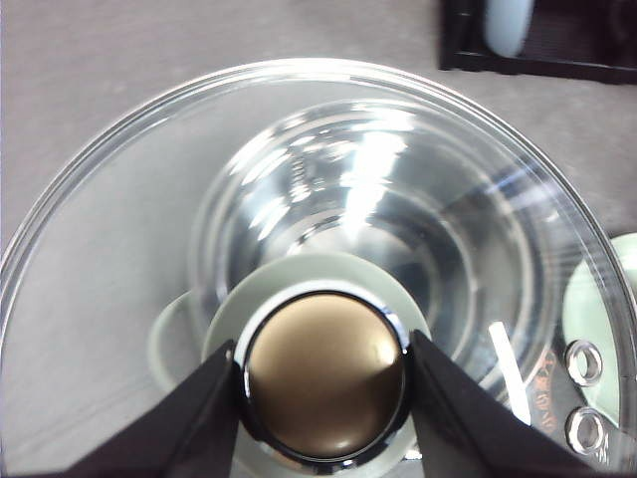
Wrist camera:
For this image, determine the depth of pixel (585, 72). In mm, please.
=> approximately 522 millimetres
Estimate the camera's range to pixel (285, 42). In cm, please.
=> approximately 53.5 centimetres
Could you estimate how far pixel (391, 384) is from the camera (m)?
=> approximately 0.106 metres
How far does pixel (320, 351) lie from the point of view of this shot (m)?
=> approximately 0.107 metres
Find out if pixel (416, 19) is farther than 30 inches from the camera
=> no
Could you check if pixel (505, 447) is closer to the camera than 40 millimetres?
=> no
